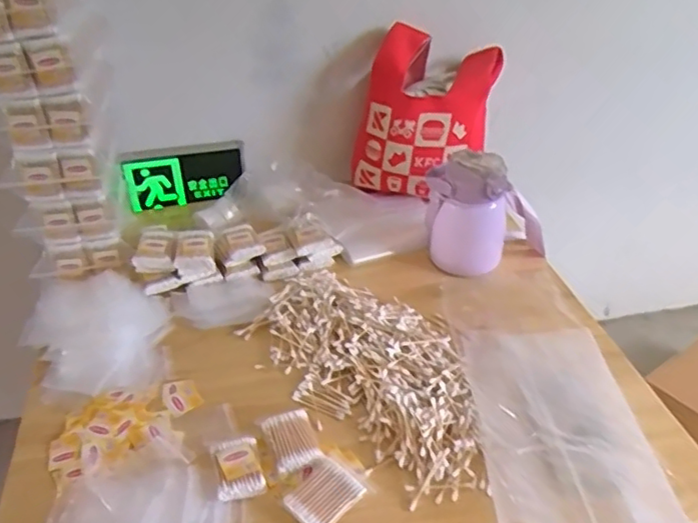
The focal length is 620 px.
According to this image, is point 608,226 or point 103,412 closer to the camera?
point 103,412

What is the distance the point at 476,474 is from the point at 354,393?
6.66 inches

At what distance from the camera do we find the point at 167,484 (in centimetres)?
61.8

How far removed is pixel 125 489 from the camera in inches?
24.86

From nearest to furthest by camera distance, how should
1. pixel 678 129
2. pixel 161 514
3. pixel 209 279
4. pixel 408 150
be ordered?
1. pixel 161 514
2. pixel 209 279
3. pixel 408 150
4. pixel 678 129

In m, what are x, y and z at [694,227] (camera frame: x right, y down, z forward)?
(0.790, -0.074, 1.521)

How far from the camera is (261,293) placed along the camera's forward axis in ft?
2.872

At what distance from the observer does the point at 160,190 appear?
3.510 feet

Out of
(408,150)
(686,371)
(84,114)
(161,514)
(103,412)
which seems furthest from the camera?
(686,371)

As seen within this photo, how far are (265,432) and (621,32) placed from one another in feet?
3.790

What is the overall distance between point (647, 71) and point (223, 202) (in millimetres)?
975

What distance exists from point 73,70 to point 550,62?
3.157 ft

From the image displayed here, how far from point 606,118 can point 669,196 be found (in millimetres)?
243

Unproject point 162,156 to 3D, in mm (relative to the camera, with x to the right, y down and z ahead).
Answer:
(-321, -179, 1045)

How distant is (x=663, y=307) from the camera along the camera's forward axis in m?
1.572

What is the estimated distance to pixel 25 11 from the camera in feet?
2.387

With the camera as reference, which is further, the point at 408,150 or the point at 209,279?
the point at 408,150

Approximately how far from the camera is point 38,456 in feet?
2.259

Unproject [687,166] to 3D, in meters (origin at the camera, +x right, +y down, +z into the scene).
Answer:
(0.747, -0.207, 1.475)

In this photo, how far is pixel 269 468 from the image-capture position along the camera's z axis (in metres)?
0.672

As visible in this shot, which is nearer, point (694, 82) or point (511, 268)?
point (511, 268)

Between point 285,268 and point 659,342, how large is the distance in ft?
3.417

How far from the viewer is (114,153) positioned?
1.044m
